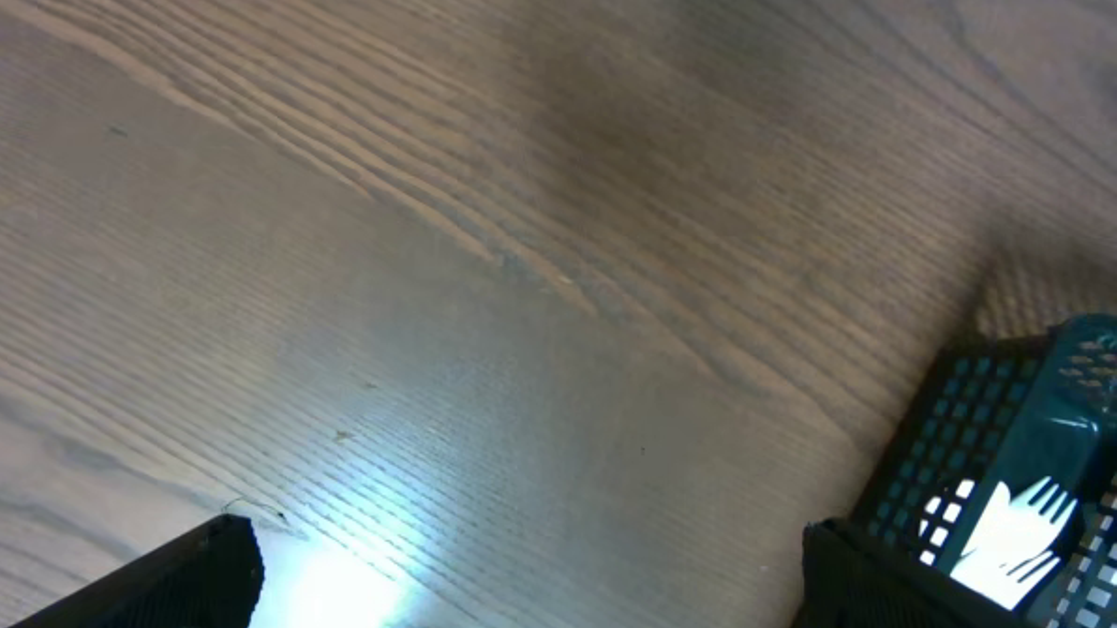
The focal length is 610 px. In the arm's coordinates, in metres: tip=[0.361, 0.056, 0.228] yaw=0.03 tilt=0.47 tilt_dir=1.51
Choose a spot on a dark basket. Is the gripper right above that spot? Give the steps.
Dark basket: pixel (1011, 424)
Where the gripper would land: (500, 403)
Offset right in the image ≈ 0.220 m
Offset up in the image ≈ -0.001 m
Image right, in the arm's axes = (cos(yaw), sin(yaw)) = (cos(0.03), sin(0.03)) = (1.000, 0.030)
Image up, in the arm's axes = (-sin(yaw), cos(yaw)) = (-0.030, 1.000)
Move = offset right · image right + offset up · image up = 0.220 · (1.000, 0.030) + (-0.001) · (-0.030, 1.000) = (0.220, 0.006) m
Goal = tip + move = (0.361, 0.056) + (0.220, 0.006) = (0.581, 0.062) m
Length of the move = √(0.220² + 0.006²) = 0.220 m
Lined up (within 0.02 m)? 0.220 ≥ 0.02, so no
